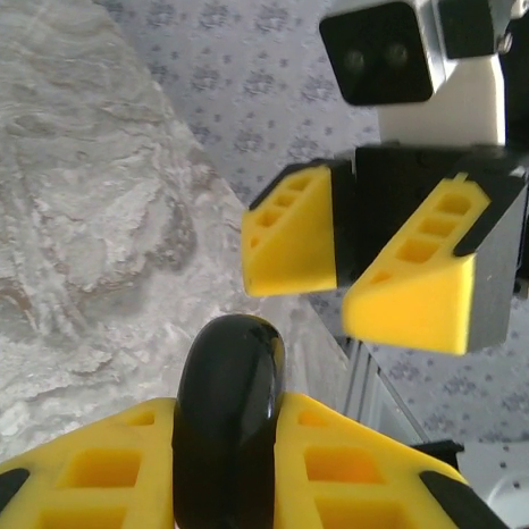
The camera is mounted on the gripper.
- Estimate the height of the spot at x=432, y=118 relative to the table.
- Roughly 0.284 m
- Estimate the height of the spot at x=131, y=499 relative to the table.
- Roughly 0.241 m
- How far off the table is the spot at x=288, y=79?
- Roughly 0.135 m
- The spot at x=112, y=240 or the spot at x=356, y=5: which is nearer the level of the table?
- The spot at x=112, y=240
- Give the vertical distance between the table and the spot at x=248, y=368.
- Roughly 0.244 m
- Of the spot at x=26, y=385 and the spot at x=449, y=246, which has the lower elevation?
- The spot at x=26, y=385
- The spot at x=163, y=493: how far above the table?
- Roughly 0.243 m
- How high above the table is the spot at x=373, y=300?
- Roughly 0.250 m
